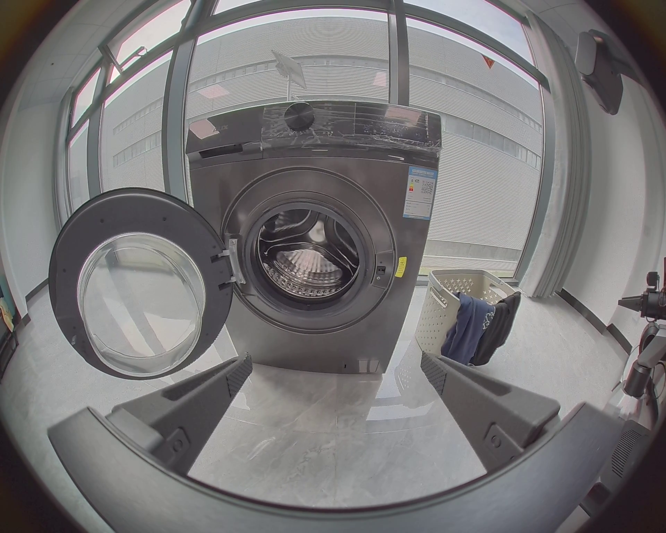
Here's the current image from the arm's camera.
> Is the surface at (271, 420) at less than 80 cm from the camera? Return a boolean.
true
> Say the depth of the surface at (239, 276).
46.6 cm
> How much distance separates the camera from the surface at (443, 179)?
102.2 cm
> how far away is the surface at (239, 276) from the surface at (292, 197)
26.2 cm
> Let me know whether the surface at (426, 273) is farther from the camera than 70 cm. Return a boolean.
true
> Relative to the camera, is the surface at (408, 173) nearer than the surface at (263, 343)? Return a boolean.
true
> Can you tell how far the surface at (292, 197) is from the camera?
37.3 cm
